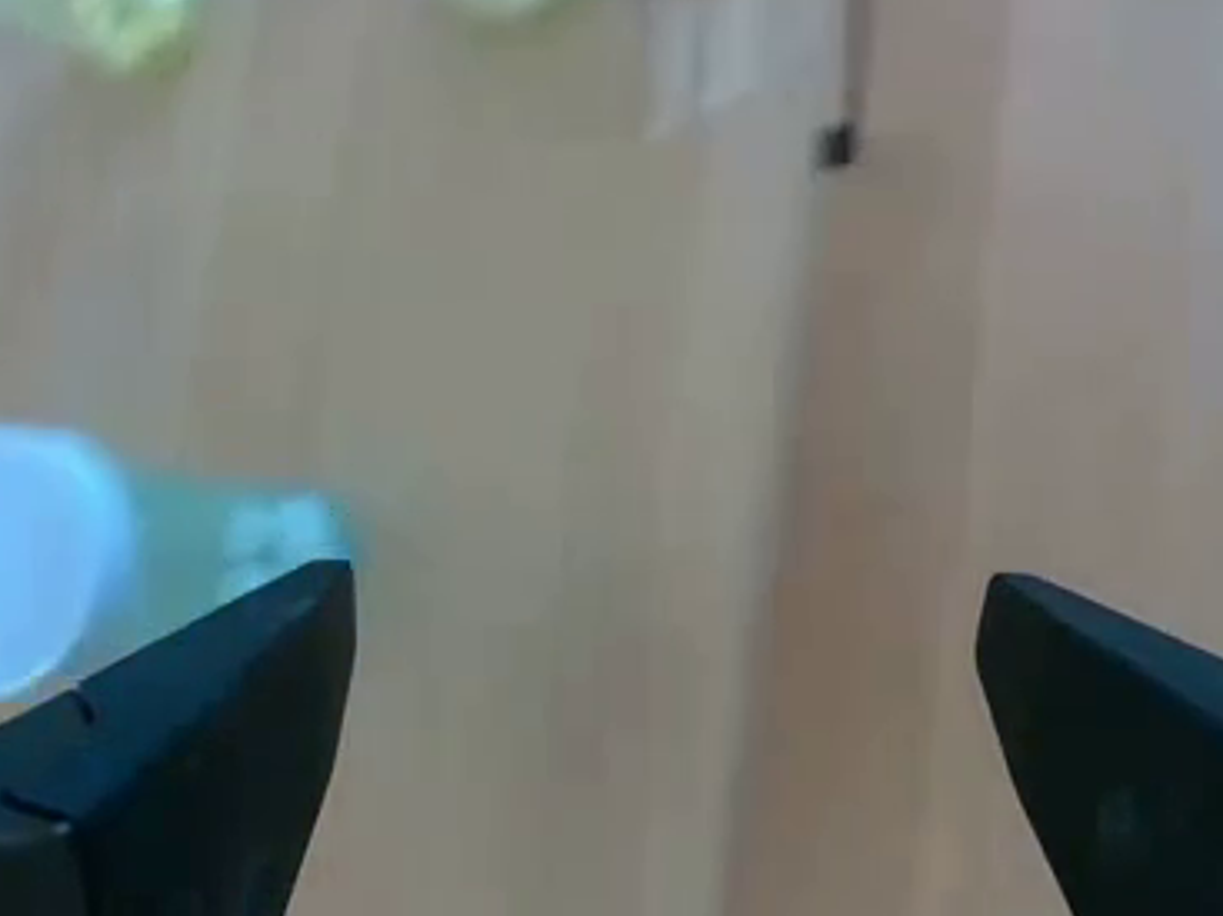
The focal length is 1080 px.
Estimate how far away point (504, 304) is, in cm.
16.0
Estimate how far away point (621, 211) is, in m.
0.157
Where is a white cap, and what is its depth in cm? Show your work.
Position in the image: (4, 551)
Endpoints: (6, 428), (6, 697)
Span in pixels = 697 − 428 = 269 px
True span ≈ 2.7 cm
Depth = focal length × true span ÷ span in pixels = 1080 × 2.7 ÷ 269 = 10.8 cm
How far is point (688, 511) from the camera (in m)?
0.150
